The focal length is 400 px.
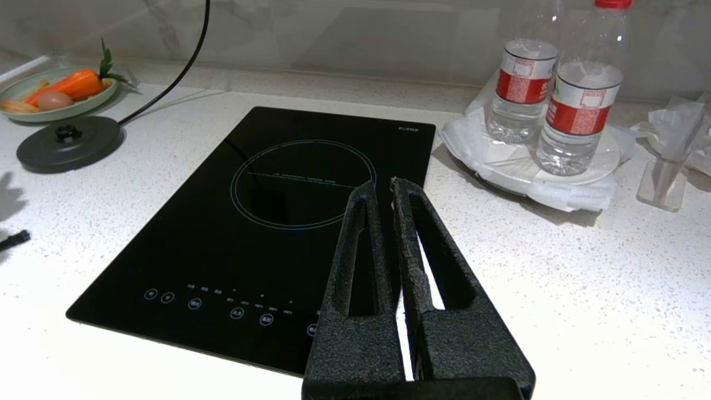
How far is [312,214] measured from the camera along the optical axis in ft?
1.584

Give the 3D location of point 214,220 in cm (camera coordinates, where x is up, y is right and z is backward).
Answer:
(-2.5, -16.9, -48.2)

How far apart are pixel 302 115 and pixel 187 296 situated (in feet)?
1.190

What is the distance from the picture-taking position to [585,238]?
450mm

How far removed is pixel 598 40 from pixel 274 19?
480 mm

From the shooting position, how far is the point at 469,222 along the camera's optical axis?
1.545 ft

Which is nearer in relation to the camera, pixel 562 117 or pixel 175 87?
pixel 562 117

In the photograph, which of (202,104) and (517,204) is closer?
(517,204)

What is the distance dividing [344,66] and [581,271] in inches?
18.79

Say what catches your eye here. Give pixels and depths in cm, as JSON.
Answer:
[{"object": "black hob", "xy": [276, 227], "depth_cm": 46.8}]

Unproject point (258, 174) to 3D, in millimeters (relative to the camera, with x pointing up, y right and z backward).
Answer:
(34, -131, -549)

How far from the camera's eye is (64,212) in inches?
20.09

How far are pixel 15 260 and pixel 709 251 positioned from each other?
768mm

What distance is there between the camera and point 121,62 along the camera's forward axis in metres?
0.789

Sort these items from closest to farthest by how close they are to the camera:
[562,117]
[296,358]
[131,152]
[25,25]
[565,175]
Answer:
1. [296,358]
2. [562,117]
3. [565,175]
4. [131,152]
5. [25,25]

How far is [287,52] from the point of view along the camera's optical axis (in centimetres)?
69.5

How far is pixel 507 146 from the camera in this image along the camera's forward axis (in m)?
0.521

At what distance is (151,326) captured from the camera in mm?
375
